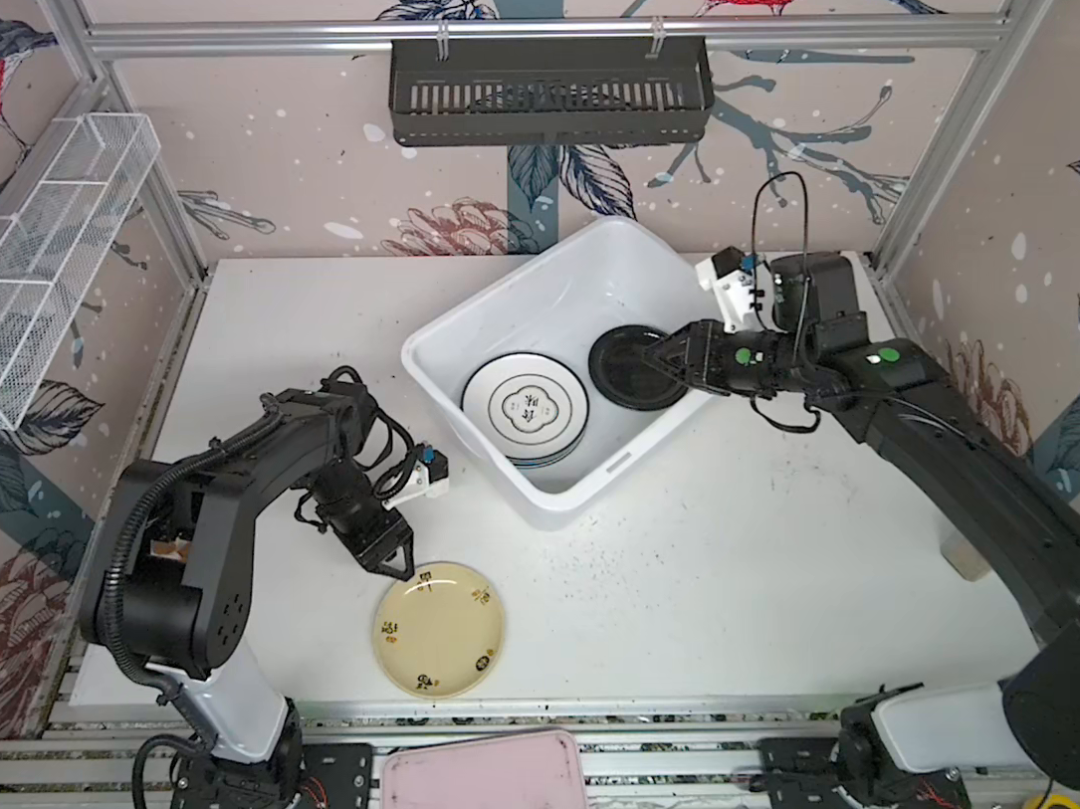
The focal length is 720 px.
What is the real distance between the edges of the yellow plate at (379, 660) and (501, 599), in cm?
15.6
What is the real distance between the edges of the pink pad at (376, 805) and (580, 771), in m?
0.20
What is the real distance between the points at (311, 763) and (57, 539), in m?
0.44
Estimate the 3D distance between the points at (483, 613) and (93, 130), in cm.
78.0
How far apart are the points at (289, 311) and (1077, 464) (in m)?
1.09
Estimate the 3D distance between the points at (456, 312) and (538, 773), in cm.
53.8
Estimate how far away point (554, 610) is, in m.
0.87
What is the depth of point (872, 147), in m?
1.10
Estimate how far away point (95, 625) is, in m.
0.48
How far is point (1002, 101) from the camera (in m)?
0.99
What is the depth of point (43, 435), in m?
0.89
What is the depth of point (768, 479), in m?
0.97
